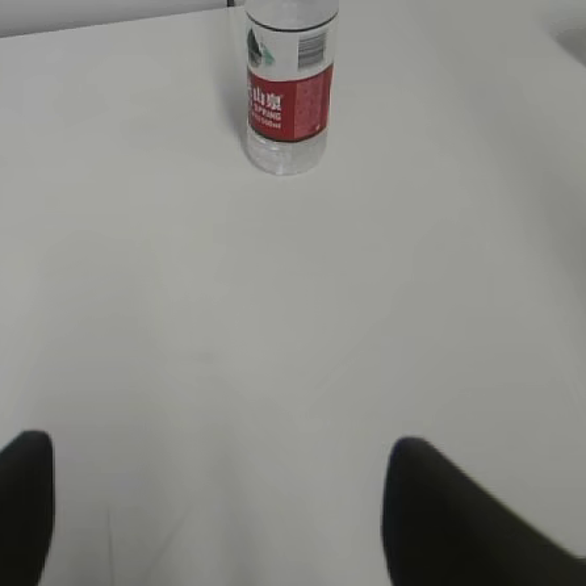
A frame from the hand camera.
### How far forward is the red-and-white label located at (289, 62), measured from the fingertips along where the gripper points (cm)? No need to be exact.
35 cm

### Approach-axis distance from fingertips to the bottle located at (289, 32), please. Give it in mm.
340 mm

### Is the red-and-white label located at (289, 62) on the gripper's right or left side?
Right

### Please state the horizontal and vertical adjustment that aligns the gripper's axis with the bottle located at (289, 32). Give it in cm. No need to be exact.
Right 4 cm / up 8 cm

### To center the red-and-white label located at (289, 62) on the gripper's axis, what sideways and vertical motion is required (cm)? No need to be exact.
Right 5 cm / up 6 cm

